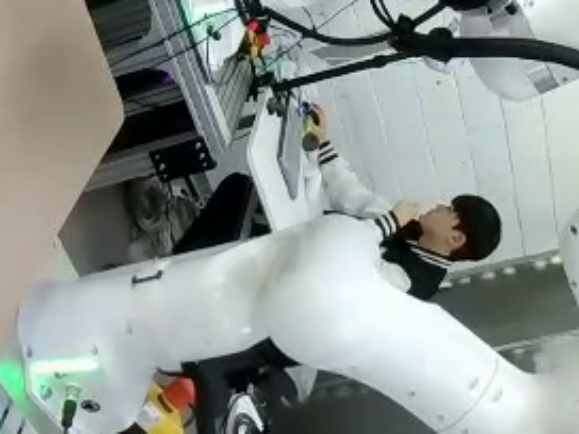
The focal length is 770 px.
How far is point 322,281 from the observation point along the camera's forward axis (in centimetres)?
71.2

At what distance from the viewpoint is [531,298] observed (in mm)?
3738

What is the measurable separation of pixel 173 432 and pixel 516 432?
46.2 centimetres

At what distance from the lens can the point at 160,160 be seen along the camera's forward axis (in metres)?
1.858

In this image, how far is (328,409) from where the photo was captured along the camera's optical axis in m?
3.570

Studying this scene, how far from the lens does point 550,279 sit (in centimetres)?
380.3

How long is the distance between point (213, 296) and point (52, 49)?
29.9cm

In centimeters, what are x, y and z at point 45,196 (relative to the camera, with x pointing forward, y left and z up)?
(67.2, 22.0, 1.9)

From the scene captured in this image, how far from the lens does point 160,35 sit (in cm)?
172.6

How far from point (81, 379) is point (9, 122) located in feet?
1.020

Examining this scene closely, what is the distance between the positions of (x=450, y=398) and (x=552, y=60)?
343mm

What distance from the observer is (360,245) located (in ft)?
2.552

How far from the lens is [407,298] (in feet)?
2.415

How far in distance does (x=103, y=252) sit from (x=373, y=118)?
152.4 centimetres

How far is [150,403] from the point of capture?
3.177ft

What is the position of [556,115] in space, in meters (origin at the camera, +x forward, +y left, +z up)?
(3.450, -1.245, 0.485)

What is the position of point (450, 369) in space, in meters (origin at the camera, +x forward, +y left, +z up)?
(0.725, -0.155, -0.147)
